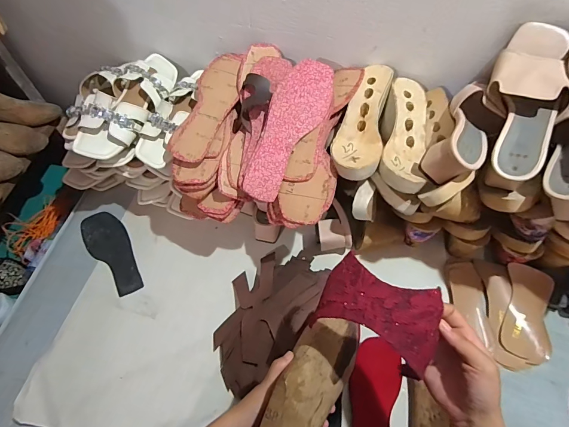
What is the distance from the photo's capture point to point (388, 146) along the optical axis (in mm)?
567

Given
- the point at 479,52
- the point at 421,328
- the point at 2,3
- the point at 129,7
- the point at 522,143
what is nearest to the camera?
the point at 421,328

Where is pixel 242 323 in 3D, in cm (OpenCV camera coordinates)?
(-7.3, 18.7, 57.1)

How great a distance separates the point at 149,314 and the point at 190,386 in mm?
152

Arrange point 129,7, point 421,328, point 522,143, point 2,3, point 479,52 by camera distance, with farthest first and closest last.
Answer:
point 2,3 > point 129,7 > point 479,52 > point 522,143 > point 421,328

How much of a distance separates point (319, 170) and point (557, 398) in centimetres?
52.0

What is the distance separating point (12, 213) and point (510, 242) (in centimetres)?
114.5

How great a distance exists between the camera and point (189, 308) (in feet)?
2.034

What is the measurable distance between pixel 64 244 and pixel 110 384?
1.022 ft

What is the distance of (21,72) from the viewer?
76.8cm

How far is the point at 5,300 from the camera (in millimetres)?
634

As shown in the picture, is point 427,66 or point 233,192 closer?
point 233,192

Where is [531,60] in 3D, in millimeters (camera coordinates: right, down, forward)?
(341, -212, 492)

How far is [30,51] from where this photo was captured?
0.799 meters

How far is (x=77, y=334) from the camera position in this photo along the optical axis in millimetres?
576

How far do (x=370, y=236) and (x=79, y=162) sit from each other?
0.607 meters

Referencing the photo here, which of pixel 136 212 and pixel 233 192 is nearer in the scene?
pixel 233 192

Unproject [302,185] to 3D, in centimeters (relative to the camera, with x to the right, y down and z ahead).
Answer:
(2.8, -4.5, 54.4)

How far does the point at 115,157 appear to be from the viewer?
0.598 m

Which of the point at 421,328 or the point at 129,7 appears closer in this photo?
the point at 421,328

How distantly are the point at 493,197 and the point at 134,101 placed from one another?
0.630 meters

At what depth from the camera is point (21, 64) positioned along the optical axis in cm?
79.5

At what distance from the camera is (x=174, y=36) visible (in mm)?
651
